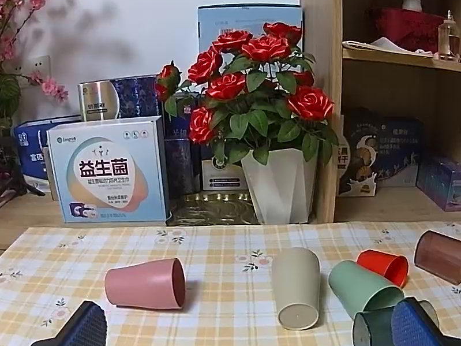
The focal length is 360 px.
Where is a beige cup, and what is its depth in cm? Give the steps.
Pixel: (295, 268)
Endpoints: (273, 290), (320, 288)
Apparent size = √((320 - 273)² + (290 - 288)²) = 47 px
Real size ≈ 6.2 cm
Depth = focal length · real size / apparent size = 360 · 6.2 / 47 = 47.5 cm
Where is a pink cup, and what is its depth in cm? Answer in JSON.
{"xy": [154, 286], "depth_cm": 44.9}
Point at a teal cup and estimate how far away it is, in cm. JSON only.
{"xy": [356, 286], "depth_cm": 43.6}
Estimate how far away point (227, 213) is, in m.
0.843
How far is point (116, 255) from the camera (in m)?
0.621
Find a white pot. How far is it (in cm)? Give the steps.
Pixel: (283, 184)
Endpoints: (248, 186), (313, 186)
Apparent size = 313 - 248 = 65 px
Real size ≈ 13.3 cm
Depth = focal length · real size / apparent size = 360 · 13.3 / 65 = 73.7 cm
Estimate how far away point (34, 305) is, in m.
0.467
